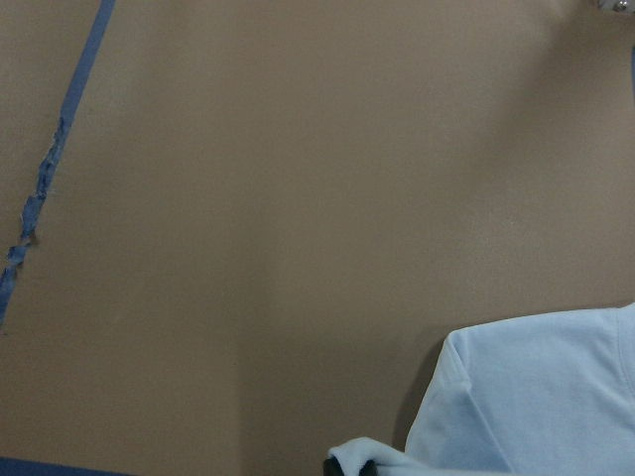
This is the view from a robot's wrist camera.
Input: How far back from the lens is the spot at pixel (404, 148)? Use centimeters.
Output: 31.3cm
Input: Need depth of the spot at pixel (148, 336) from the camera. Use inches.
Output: 10.2in
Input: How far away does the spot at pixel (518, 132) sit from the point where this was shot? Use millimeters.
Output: 326mm
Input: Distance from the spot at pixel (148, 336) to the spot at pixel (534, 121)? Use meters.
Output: 0.294m
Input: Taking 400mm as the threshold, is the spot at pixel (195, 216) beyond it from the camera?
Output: no
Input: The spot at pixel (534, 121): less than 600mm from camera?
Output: yes
